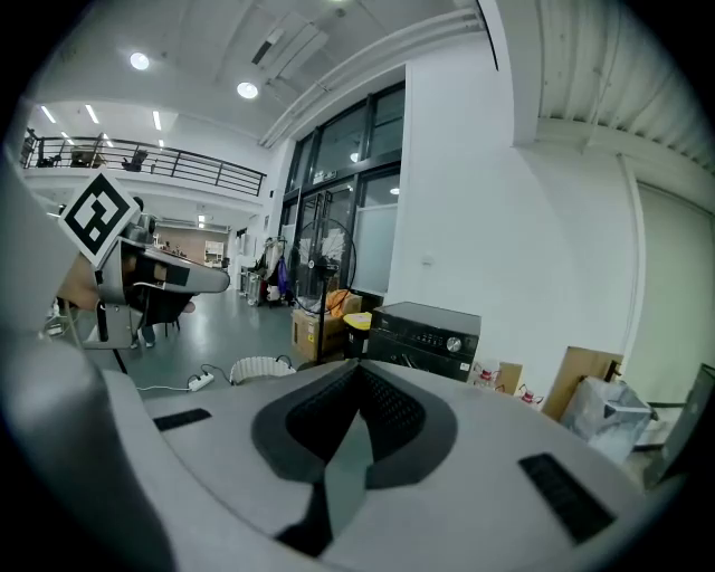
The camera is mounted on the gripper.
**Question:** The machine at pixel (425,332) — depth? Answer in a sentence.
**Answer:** The z-distance from the camera to the machine at pixel (425,332) is 0.78 m.

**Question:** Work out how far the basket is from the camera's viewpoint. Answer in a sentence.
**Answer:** The distance from the camera to the basket is 0.98 m.

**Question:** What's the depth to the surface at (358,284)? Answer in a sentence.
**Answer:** The z-distance from the camera to the surface at (358,284) is 2.54 m.

